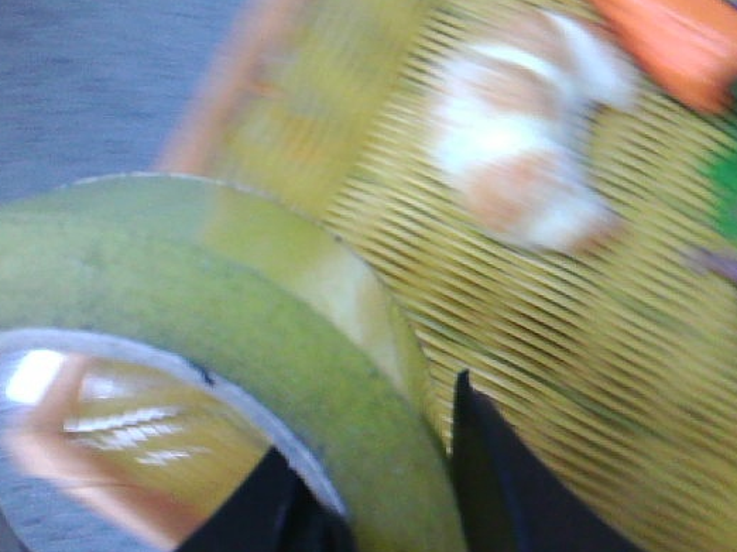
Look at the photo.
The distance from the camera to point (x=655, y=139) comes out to 307 mm.
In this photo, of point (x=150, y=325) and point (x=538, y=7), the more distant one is point (x=538, y=7).
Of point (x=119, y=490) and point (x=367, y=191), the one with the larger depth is point (x=367, y=191).
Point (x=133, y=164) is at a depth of 315 mm.
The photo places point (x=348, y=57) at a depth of 289 mm.
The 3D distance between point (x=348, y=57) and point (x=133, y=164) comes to 109 mm.
